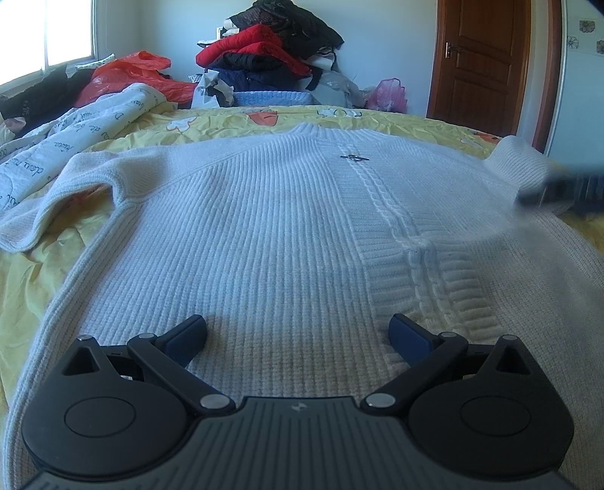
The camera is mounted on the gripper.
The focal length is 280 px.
### please estimate depth for the white knit sweater at (272, 225)
In centimetres, please.
21.3 centimeters.

### Farther one, pixel (507, 337) or the brown door at (487, 60)?
The brown door at (487, 60).

### Give me the direct distance from the white knit sweater at (272, 225) to the brown door at (487, 60). In centimetres, please.
256.1 centimeters.

### is pixel (439, 358) more distant from the lens than pixel (442, 314)
(yes/no)
No.

### What's the spatial distance between pixel (469, 274) and pixel (507, 337)? In centimetres, please.
10.9 centimeters.

### Depth of pixel (326, 386) from the viewer? In centimetres, please.
11.8 centimeters.

### Estimate how far from the lens pixel (495, 68) is. In centimetres, please.
153.6 centimeters.

### What's the distance between pixel (320, 232) and pixel (439, 358)? In centimetres, please.
14.2 centimeters.

